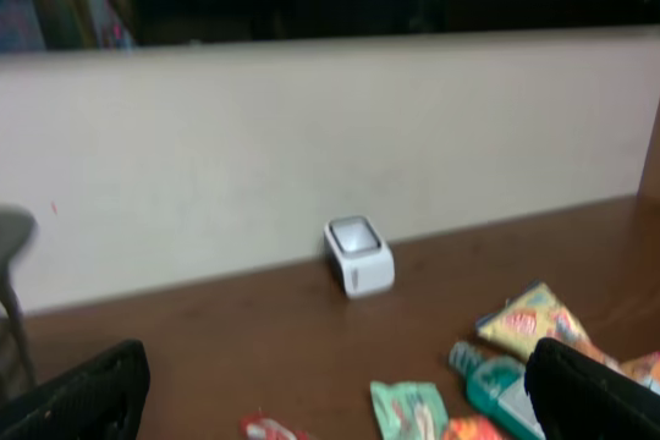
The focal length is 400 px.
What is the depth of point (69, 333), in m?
0.578
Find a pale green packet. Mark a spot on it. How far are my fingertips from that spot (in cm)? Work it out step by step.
Where the fingertips would meet: pixel (329, 361), depth ≈ 9.5 cm
Pale green packet: pixel (411, 414), depth ≈ 39.7 cm
Ahead = object depth - fingertip depth = 39.7 - 9.5 = 30.2 cm
Right of the fingertips ≈ 7.9 cm
Down from the fingertips ≈ 16.1 cm
Total distance = √(ahead² + right² + down²) = √(30.2² + 7.9² + 16.1²) = 35.1 cm
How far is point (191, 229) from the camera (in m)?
0.660
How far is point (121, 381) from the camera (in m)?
0.087
